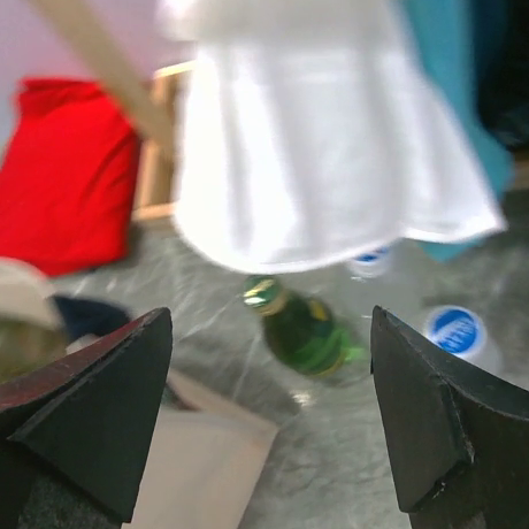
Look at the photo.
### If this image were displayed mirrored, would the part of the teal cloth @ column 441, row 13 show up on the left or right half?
left

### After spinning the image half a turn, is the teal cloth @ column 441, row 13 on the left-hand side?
yes

